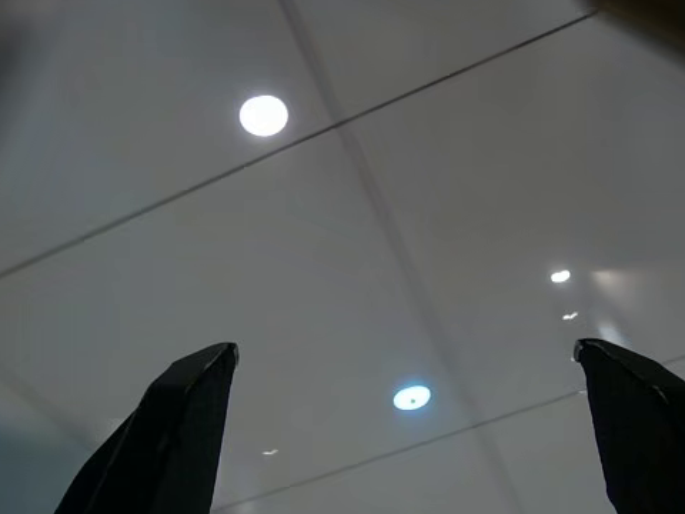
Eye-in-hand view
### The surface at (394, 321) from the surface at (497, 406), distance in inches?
About 9.8 inches, straight-line.

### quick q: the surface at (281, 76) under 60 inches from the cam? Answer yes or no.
yes

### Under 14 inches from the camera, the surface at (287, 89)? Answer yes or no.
no

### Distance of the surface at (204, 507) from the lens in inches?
It's roughly 3.6 inches from the lens.

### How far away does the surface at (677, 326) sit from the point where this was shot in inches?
About 33.5 inches.

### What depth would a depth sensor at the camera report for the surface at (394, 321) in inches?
Estimated at 33.5 inches.

